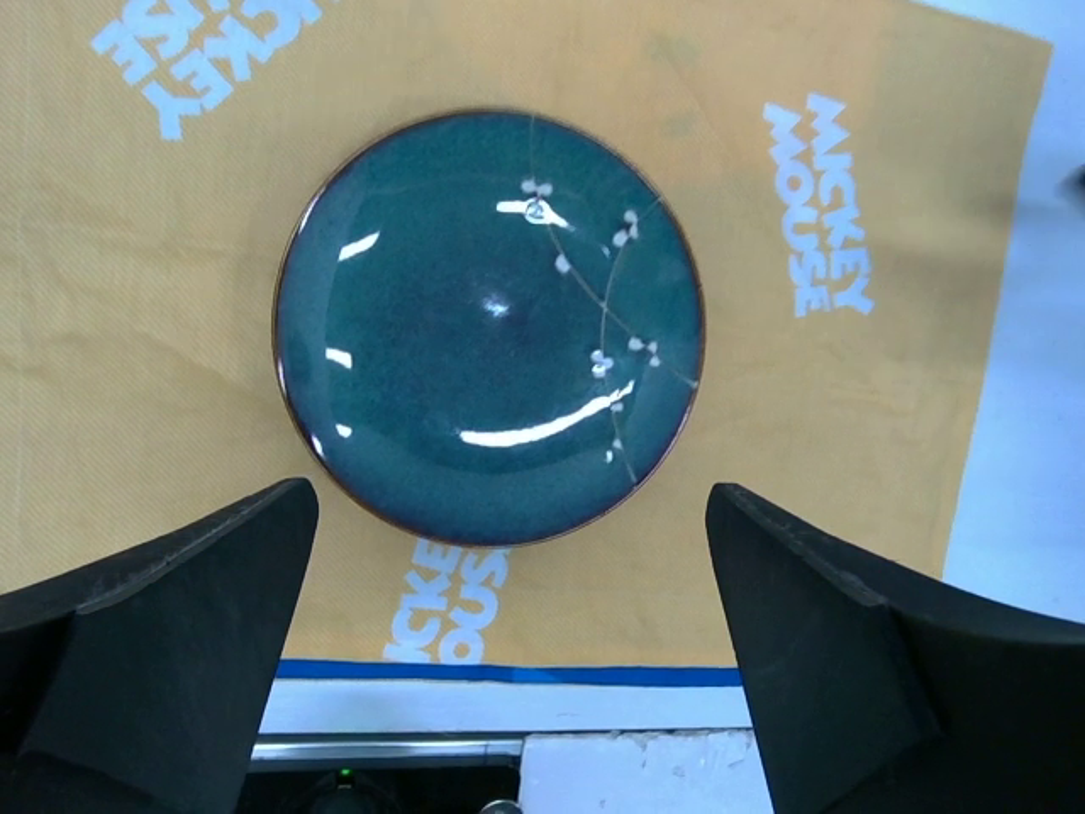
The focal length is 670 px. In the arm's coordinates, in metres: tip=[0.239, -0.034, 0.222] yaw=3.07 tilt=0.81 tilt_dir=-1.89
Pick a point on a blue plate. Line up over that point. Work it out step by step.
Blue plate: at (490, 323)
Going straight down, the gripper lands at: (432, 413)
Error right in the image ~ 0.031 m
Error up in the image ~ 0.046 m
Image right, in the arm's axes = (cos(yaw), sin(yaw)) = (cos(3.07), sin(3.07)) = (-0.997, 0.072)
Image up, in the arm's axes = (-sin(yaw), cos(yaw)) = (-0.072, -0.997)
Move = error right * image right + error up * image up = 0.031 * (-0.997, 0.072) + 0.046 * (-0.072, -0.997) = (-0.034, -0.044) m
Target = tip + move = (0.239, -0.034) + (-0.034, -0.044) = (0.205, -0.078) m
Length of the move = sqrt((-0.034)**2 + (-0.044)**2) = 0.056 m
Lined up before the move (within 0.02 m)? 0.056 >= 0.02, so no
